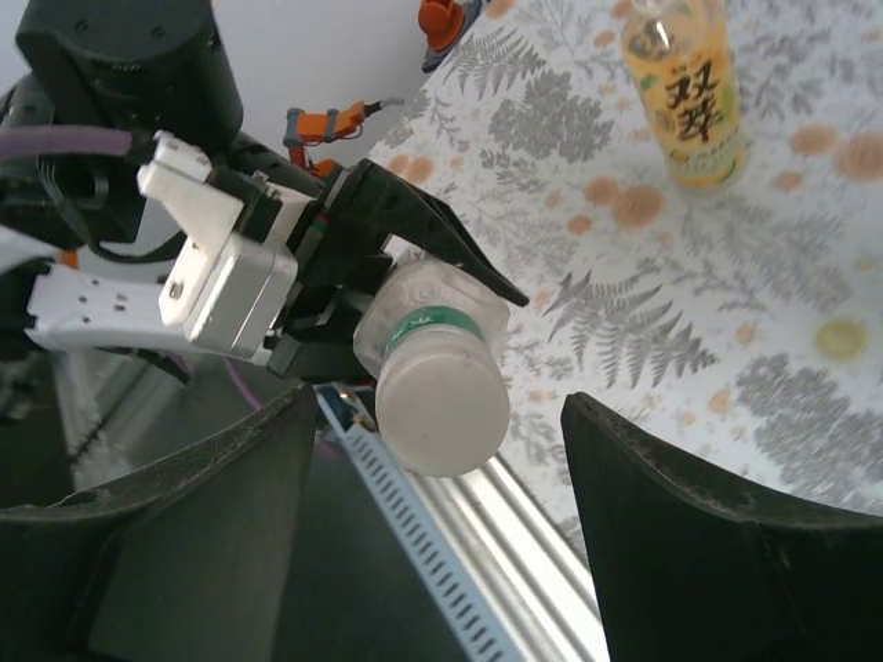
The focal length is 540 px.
Operator: How wide should I open the fingers to get around the white cap? (in centimeters) Format: JSON
Robot: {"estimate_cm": 3.8}
